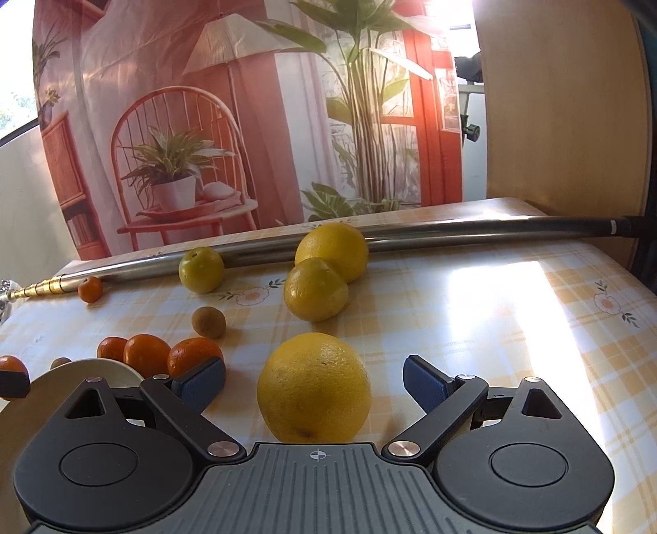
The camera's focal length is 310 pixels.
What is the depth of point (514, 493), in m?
0.037
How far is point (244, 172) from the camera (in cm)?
69.0
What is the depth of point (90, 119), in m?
0.604
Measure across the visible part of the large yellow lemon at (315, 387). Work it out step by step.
True span ~ 4.7 cm
Edge pixels: (256, 387), (370, 387)
Apparent span = 370 - 256 = 114 px
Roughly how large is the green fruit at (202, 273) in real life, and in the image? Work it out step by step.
True span ~ 4.7 cm
Edge pixels: (194, 248), (209, 293)
Apparent span = sqrt((209 - 194)**2 + (293 - 248)**2) = 47 px
